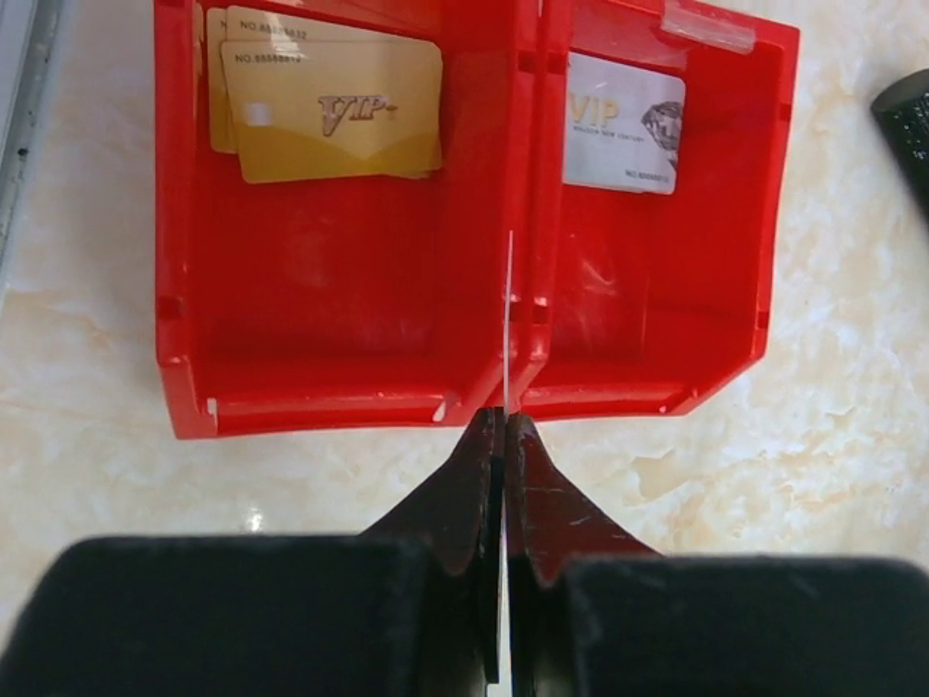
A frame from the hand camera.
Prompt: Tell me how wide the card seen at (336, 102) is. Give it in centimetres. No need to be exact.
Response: It measures about 5 cm.

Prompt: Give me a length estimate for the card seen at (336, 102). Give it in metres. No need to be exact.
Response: 0.08 m.

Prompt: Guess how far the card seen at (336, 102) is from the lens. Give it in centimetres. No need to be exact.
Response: Depth: 26 cm.

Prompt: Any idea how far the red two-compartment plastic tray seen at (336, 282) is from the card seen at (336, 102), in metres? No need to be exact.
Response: I'd say 0.08 m.

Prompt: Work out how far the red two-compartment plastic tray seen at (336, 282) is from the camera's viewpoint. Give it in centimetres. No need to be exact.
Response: 28 cm, roughly.

